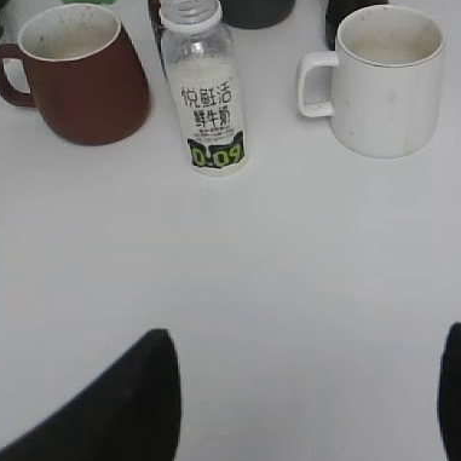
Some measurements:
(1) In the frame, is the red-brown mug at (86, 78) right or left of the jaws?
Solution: Left.
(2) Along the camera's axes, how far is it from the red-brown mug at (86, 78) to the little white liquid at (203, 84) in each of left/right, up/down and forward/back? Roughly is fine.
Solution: 93 mm to the right / 15 mm down / 38 mm back.
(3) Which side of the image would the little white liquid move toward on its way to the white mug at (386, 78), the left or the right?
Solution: Right.
